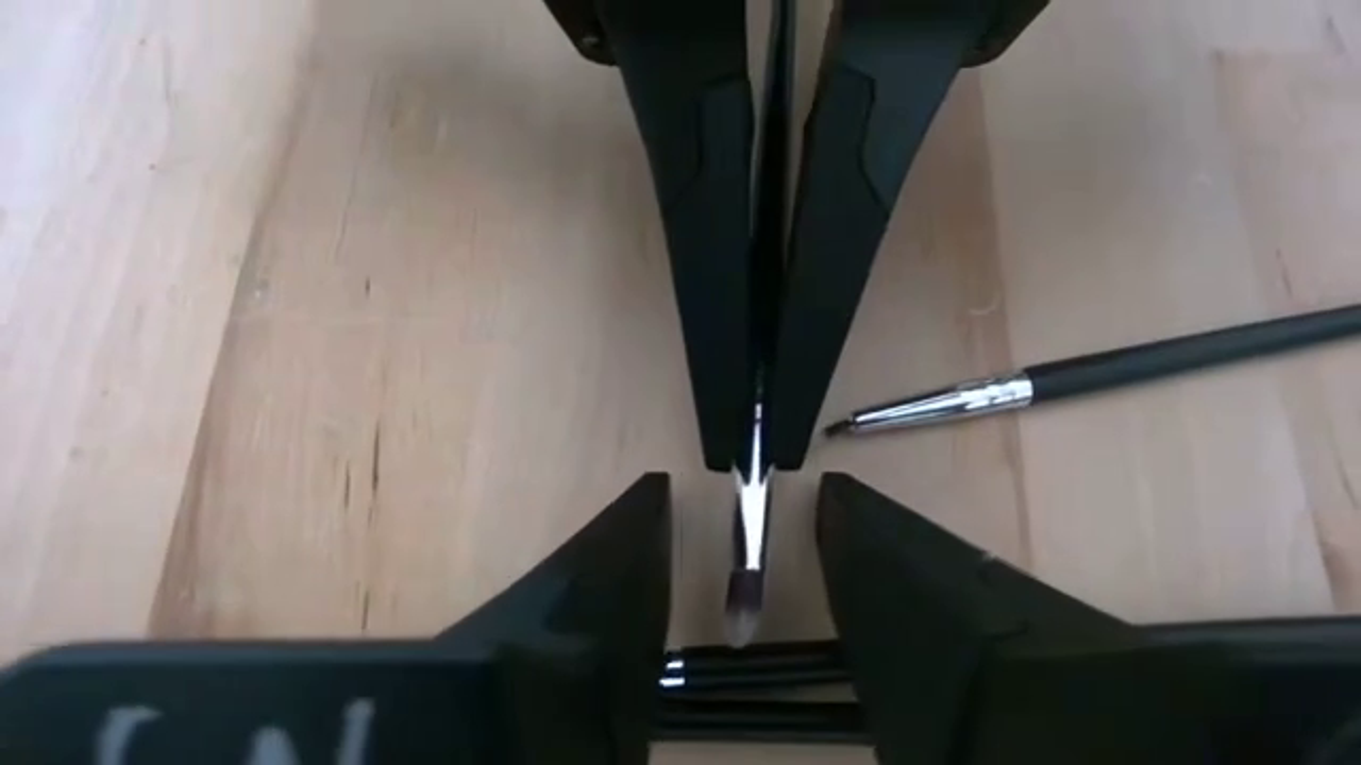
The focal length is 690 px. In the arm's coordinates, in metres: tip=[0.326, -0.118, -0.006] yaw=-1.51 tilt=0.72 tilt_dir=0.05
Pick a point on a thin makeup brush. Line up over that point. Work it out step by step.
Thin makeup brush: pixel (749, 479)
Going straight down, the gripper lands at: (749, 509)
Gap right in the picture ≈ -0.001 m
Gap up in the picture ≈ 0.001 m
Picture right, in the arm's axes = (cos(yaw), sin(yaw)) = (cos(-1.51), sin(-1.51)) = (0.061, -0.998)
Picture up, in the arm's axes = (-sin(yaw), cos(yaw)) = (0.998, 0.061)
Move = gap right * picture right + gap up * picture up = -0.001 * (0.061, -0.998) + 0.001 * (0.998, 0.061) = (0.001, 0.001) m
Goal = tip + move = (0.326, -0.118) + (0.001, 0.001) = (0.327, -0.117) m
Length of the move = sqrt(0.001^2 + 0.001^2) = 0.001 m
Lined up to begin with (within 0.02 m)? 0.001 < 0.02, so yes
